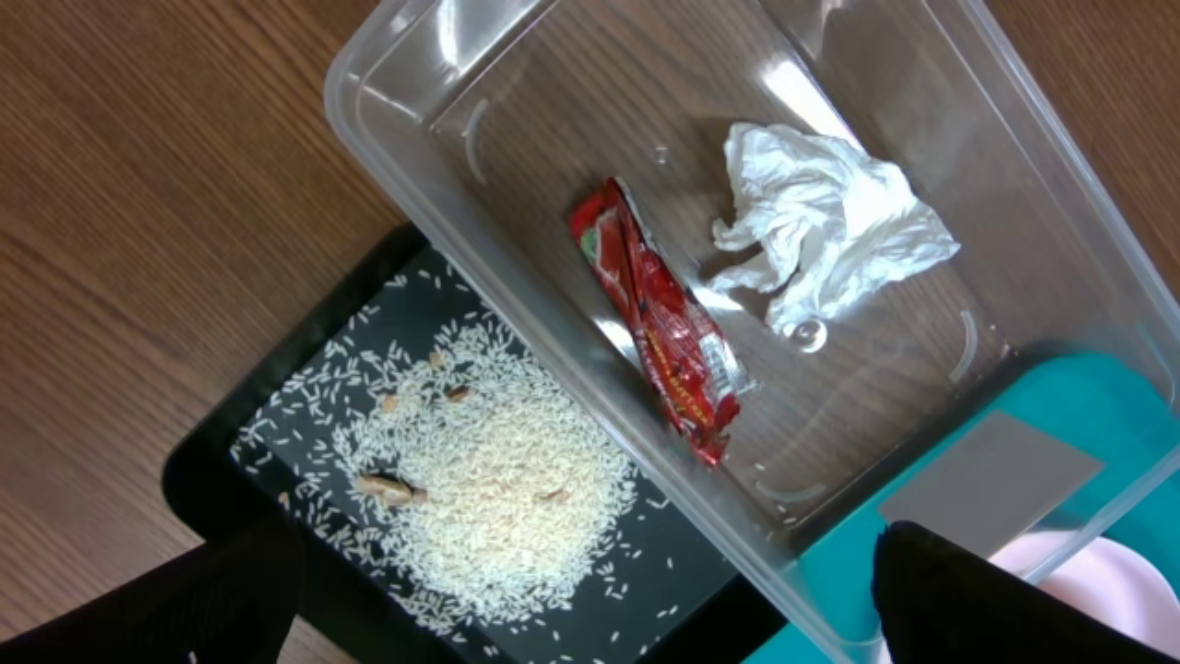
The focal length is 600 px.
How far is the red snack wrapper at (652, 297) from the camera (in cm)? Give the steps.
Real size ≈ 12.8 cm
Edges: (595, 192), (723, 427)
Size in the image = sqrt((723 - 595)^2 + (427 - 192)^2) = 268 px
Depth = focal length * real size / size in the image = 600 * 12.8 / 268 = 28.7 cm
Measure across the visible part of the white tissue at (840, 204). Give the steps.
Real size ≈ 7.9 cm
Edges: (825, 317), (849, 144)
Size in the image = sqrt((849 - 825)^2 + (317 - 144)^2) = 175 px
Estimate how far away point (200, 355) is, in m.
0.30
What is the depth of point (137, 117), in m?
0.27
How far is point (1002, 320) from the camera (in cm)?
31.8
